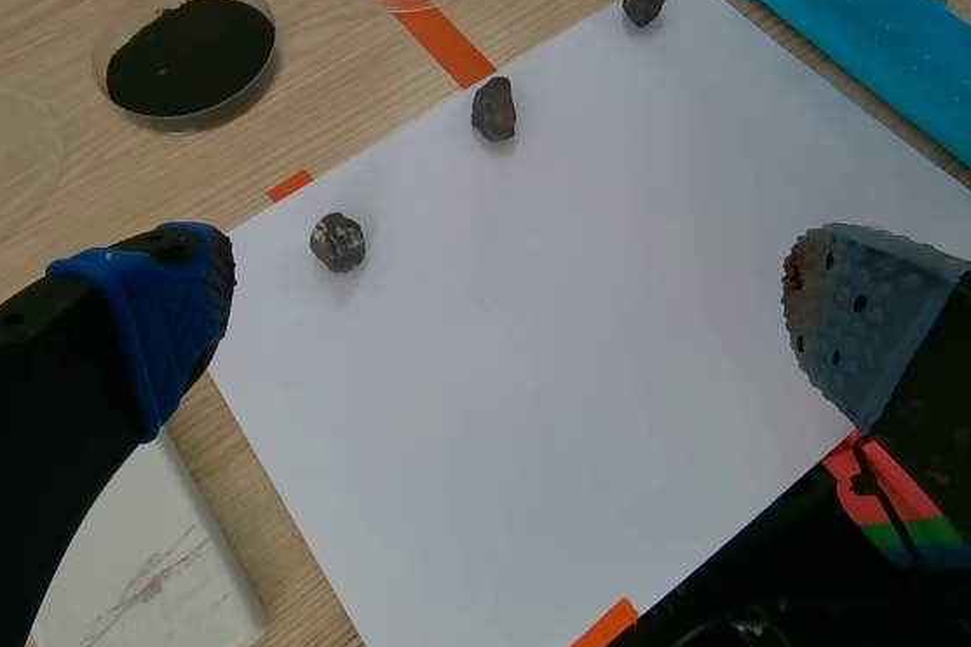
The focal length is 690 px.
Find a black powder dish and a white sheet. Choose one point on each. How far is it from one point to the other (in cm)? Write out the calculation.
Black powder dish: at (190, 56), depth ≈ 33.2 cm
White sheet: at (617, 224), depth ≈ 28.6 cm
Gap in the image plane ≈ 21.3 cm
Depth gap = 33.2 - 28.6 = 4.6 cm
Straight-line distance = √(gap in the image plane² + depth gap²) = √(21.3² + 4.6²) = 21.8 cm
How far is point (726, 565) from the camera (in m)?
0.231
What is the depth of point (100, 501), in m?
0.231
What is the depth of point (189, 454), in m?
0.251
